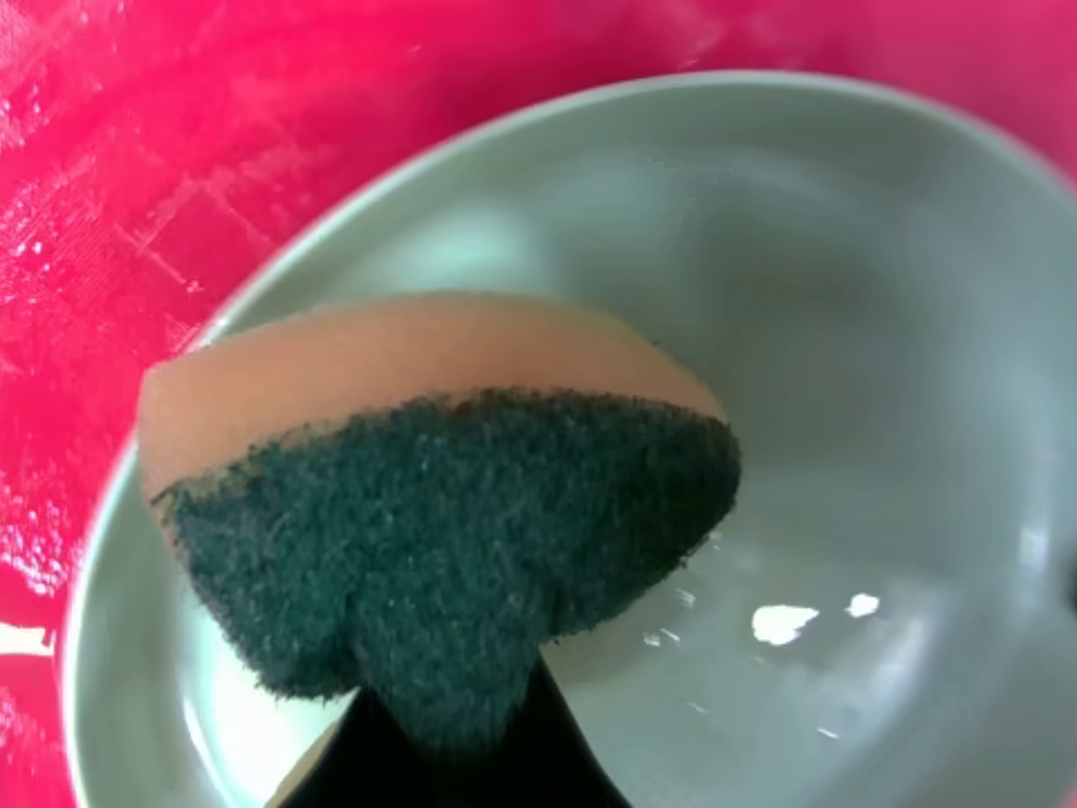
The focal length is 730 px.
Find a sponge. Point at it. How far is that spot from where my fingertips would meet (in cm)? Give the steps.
Where the fingertips would meet: at (456, 663), depth ≈ 9.5 cm
Sponge: at (420, 537), depth ≈ 6.8 cm
Forward = object depth − fingertip depth = 6.8 − 9.5 = -2.7 cm
Right of the fingertips ≈ -0.3 cm
Down from the fingertips ≈ -2.1 cm
Total distance = √(forward² + right² + down²) = √((-2.7)² + (-0.3)² + (-2.1)²) = 3.4 cm
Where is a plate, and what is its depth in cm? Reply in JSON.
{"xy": [813, 227], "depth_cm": 10.8}
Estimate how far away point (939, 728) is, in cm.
13.9
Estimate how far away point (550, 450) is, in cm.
7.0
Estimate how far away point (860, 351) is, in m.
0.117
